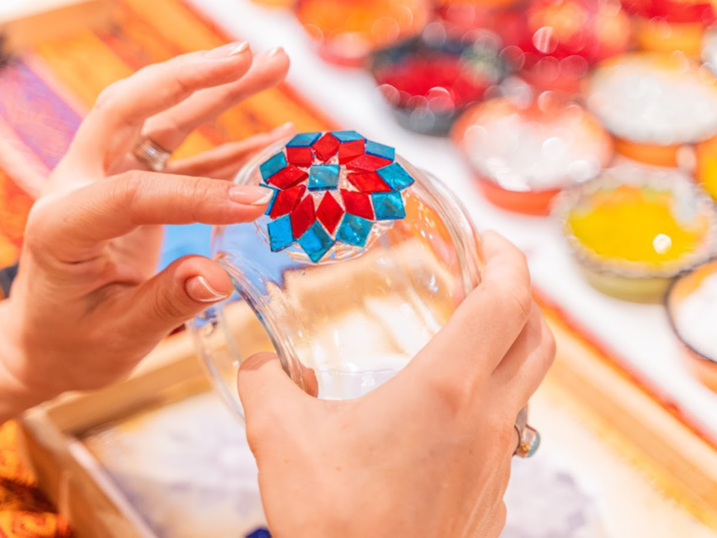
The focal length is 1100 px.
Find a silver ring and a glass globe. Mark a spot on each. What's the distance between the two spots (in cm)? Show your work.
Silver ring: at (525, 436), depth ≈ 39.3 cm
Glass globe: at (337, 267), depth ≈ 36.5 cm
Difference in the image plane ≈ 9.0 cm
Depth difference = 39.3 − 36.5 = 2.8 cm
Straight-line distance = √(difference in the image plane² + depth difference²) = √(9.0² + 2.8²) = 9.4 cm
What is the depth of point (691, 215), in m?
0.578
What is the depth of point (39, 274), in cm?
40.2
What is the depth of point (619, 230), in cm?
58.6
